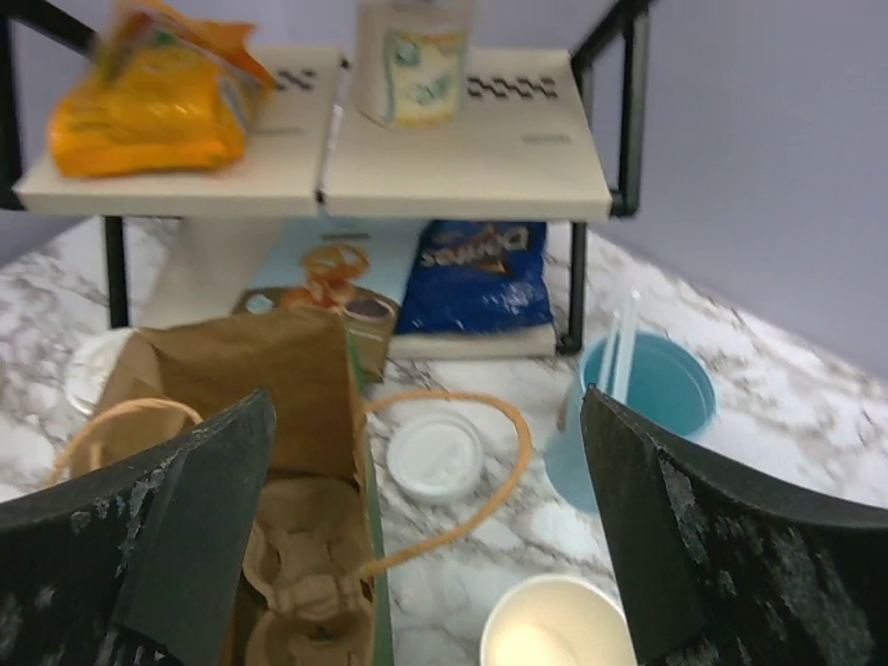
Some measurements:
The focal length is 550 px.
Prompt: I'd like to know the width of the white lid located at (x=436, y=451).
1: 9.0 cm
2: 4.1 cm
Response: 1

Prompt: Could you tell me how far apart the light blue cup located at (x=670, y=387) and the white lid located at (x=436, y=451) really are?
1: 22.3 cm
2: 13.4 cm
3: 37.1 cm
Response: 1

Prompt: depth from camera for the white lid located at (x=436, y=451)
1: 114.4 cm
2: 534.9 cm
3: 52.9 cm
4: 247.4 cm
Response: 3

